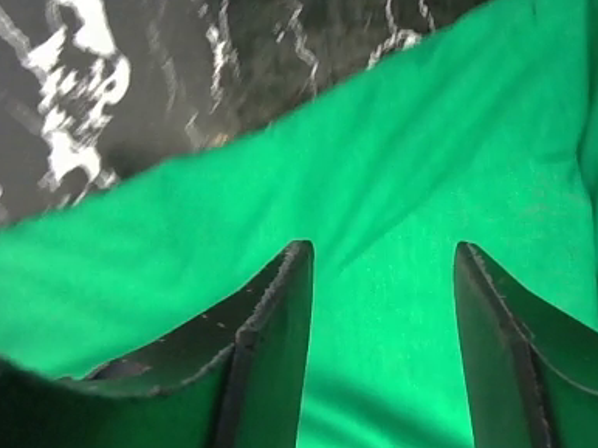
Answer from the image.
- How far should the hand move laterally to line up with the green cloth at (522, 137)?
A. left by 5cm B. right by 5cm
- B.
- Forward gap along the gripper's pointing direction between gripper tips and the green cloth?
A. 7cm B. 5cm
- A.
